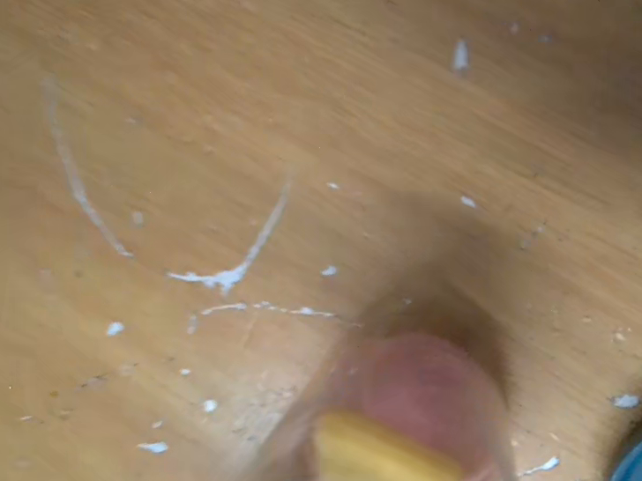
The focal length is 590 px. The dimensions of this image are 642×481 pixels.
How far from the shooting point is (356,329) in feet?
0.64

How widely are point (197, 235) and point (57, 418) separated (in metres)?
0.10

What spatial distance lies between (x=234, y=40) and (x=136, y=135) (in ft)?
0.15

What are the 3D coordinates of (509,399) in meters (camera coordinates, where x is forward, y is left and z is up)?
(0.184, -0.060, -0.047)

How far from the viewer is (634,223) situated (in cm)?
17.2

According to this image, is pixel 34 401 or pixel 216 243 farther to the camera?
pixel 34 401

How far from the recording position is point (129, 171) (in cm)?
21.1

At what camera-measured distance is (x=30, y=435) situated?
23.4cm

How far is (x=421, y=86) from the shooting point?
0.18 meters

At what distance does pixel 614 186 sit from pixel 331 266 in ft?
0.28

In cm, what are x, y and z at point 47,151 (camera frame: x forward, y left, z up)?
(21.9, 9.9, 2.9)

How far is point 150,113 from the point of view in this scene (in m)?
0.21

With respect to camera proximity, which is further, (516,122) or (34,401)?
(34,401)

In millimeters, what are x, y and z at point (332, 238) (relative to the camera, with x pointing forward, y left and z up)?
(195, -4, 0)

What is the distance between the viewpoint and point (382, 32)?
186mm

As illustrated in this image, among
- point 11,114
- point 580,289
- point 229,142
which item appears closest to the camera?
point 580,289

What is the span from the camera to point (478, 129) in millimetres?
181

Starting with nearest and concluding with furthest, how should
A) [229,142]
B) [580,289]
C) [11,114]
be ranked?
1. [580,289]
2. [229,142]
3. [11,114]

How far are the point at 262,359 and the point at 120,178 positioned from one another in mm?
78

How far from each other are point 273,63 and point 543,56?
79mm

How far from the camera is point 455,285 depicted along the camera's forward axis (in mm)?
186

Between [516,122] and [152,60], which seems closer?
[516,122]

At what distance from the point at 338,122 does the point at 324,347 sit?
6.8cm
